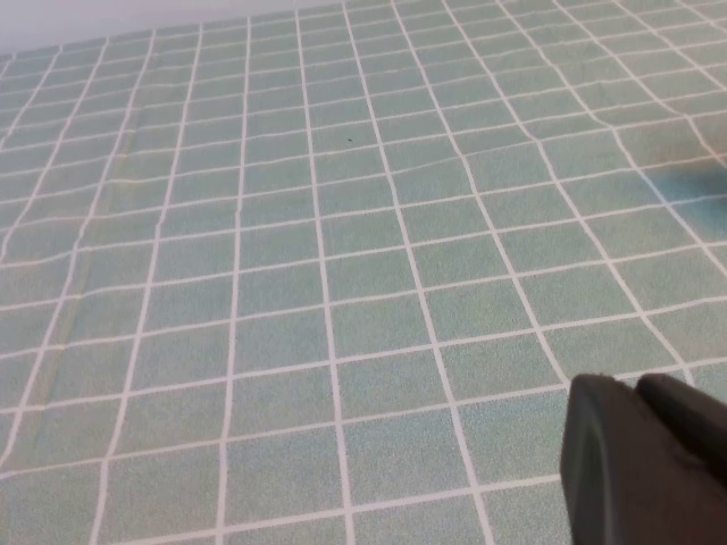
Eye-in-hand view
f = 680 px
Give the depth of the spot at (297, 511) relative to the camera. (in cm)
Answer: 25.0 cm.
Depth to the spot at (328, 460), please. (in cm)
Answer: 26.5 cm.
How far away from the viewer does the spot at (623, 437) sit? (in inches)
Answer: 3.4 in.
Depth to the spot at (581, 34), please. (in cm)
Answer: 54.0 cm.
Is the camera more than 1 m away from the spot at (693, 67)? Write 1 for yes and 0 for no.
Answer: 0
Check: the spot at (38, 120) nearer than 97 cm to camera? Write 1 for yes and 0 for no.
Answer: 1
